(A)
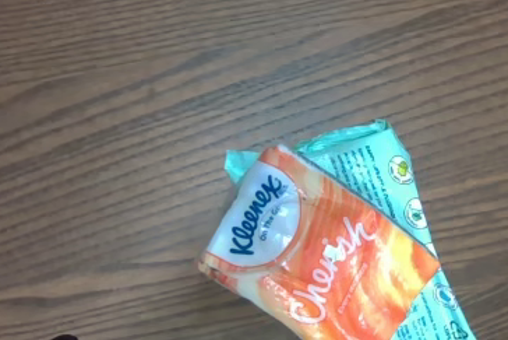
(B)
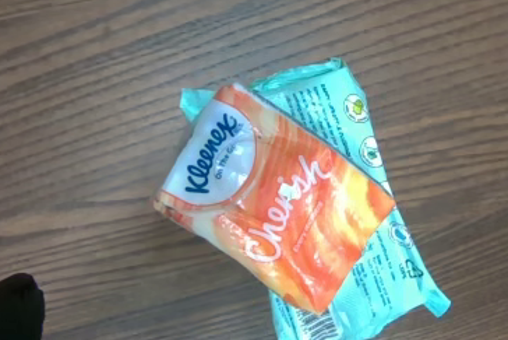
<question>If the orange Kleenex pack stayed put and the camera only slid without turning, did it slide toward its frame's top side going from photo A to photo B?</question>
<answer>no</answer>
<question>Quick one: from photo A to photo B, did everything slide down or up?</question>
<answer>up</answer>
